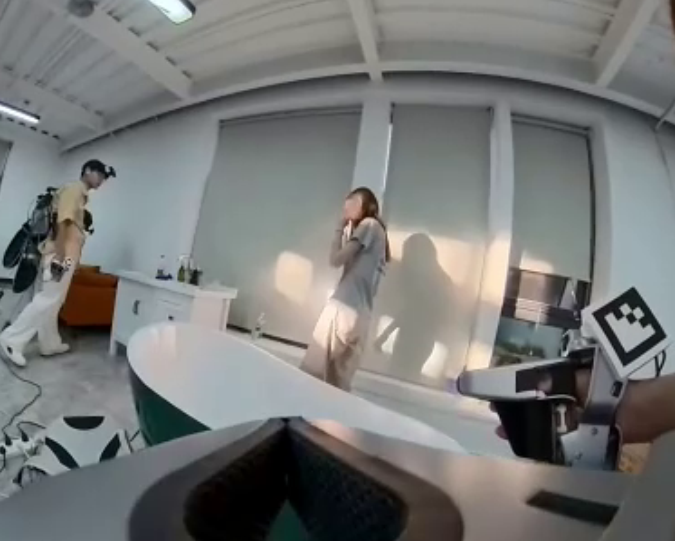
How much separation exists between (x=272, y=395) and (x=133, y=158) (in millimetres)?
3639

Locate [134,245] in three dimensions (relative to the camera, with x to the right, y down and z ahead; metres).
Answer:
(-2.372, -0.332, 2.681)

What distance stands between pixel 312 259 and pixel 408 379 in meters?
1.18

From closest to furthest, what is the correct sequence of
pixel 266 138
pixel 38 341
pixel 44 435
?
pixel 44 435 < pixel 38 341 < pixel 266 138

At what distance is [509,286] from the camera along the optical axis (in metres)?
1.91

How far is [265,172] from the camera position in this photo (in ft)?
8.06

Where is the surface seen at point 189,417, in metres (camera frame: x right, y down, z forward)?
(-0.370, 0.381, 0.578)

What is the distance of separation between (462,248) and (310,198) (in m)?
1.26

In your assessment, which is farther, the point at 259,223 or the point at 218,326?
the point at 259,223

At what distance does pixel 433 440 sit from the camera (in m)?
0.93

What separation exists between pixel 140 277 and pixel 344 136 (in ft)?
6.95

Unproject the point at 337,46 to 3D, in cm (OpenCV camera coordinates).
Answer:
(7.4, -188.2, 197.4)

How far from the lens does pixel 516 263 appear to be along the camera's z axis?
188.8 cm

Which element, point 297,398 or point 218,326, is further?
point 218,326

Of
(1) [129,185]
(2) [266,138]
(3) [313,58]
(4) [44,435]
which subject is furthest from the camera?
(1) [129,185]

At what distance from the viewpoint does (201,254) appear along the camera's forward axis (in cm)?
251.8

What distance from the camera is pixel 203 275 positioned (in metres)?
2.48

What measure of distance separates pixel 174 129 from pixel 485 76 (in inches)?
127.19

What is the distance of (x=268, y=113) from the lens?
2.52 meters

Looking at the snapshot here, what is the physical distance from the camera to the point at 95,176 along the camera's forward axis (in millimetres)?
1659

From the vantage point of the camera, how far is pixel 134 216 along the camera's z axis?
273.2cm

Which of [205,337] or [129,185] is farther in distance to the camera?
[129,185]

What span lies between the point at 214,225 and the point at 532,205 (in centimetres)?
274.9
